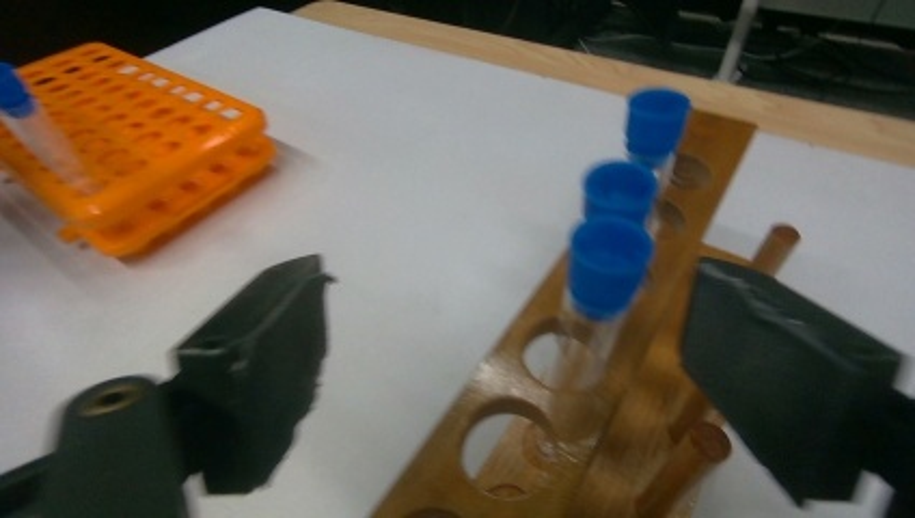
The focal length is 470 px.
Q: 3 centimetres wide hole, the blue cap at (611,242) pass or not
(Y/N)
A: Y.
Q: Okay, and how long is the blue cap at (611,242)? In centimeters, please. Round it. Don't use digits.
A: Two centimetres.
Q: How far is the blue-capped test tube at (24,115) from me, looking through this camera? In centimeters, please. Round it. Don't use digits.
A: Twenty-one centimetres.
Q: What's the spatial distance between the orange rack at (173,145) and the blue cap at (611,242)? In centimeters, please. Round it. Don't use digits.
A: Twenty-nine centimetres.
